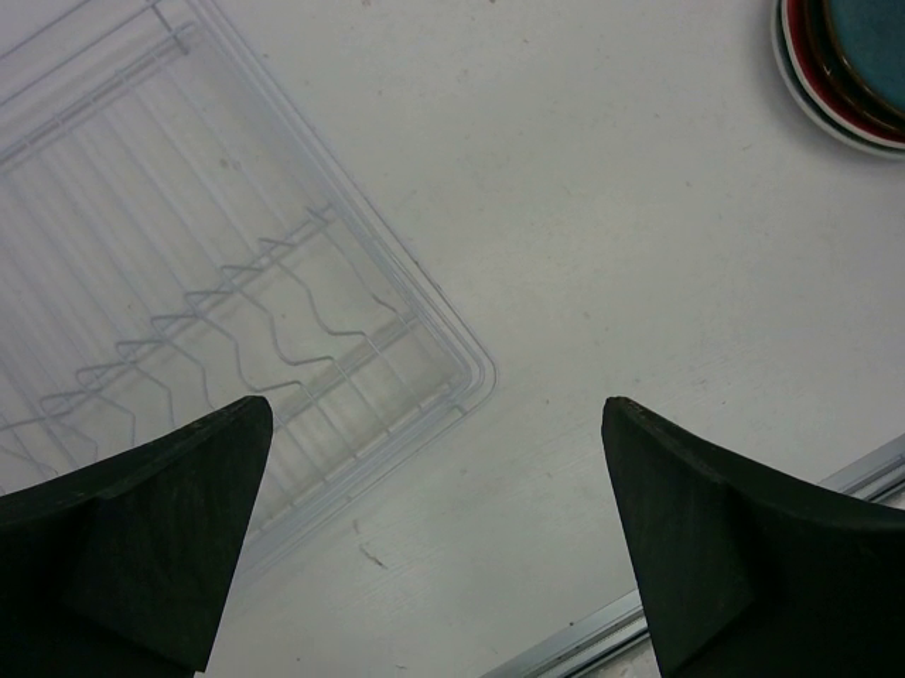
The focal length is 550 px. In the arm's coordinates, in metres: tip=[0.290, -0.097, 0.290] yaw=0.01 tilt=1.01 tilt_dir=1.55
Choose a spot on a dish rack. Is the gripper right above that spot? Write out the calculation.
Dish rack: pixel (211, 325)
Spot straight below the gripper: (436, 413)
Offset right in the picture ≈ -0.178 m
Offset up in the picture ≈ 0.071 m
Picture right, in the arm's axes = (cos(yaw), sin(yaw)) = (cos(0.01), sin(0.01)) = (1.000, 0.010)
Picture up, in the arm's axes = (-sin(yaw), cos(yaw)) = (-0.010, 1.000)
Move = offset right × picture right + offset up × picture up = -0.178 × (1.000, 0.010) + 0.071 × (-0.010, 1.000) = (-0.179, 0.069) m
New position = tip + move = (0.290, -0.097) + (-0.179, 0.069) = (0.111, -0.028) m
Distance to move = √((-0.179)² + 0.069²) = 0.192 m
Lined up (within 0.02 m)? 0.192 ≥ 0.02, so no
